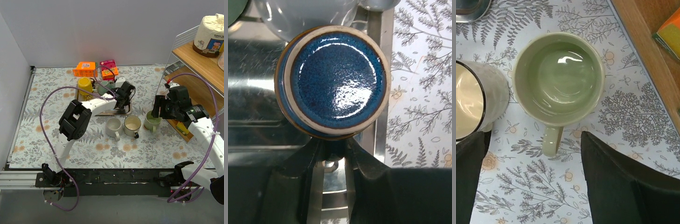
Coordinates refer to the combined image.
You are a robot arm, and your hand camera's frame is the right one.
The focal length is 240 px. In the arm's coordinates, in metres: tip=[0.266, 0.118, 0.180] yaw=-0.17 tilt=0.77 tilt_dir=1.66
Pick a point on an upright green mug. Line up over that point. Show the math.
Upright green mug: pixel (559, 79)
Going straight down, the gripper lands at: (564, 103)
Error right in the picture ~ -0.007 m
Error up in the picture ~ 0.031 m
Picture right, in the arm's axes = (cos(yaw), sin(yaw)) = (cos(-0.17), sin(-0.17)) = (0.986, -0.169)
Picture up, in the arm's axes = (-sin(yaw), cos(yaw)) = (0.169, 0.986)
Move = error right * picture right + error up * picture up = -0.007 * (0.986, -0.169) + 0.031 * (0.169, 0.986) = (-0.002, 0.032) m
New position = tip + move = (0.266, 0.118) + (-0.002, 0.032) = (0.264, 0.150) m
Length of the move = sqrt((-0.002)**2 + 0.032**2) = 0.032 m
Lined up already (within 0.02 m)? 0.032 >= 0.02, so no
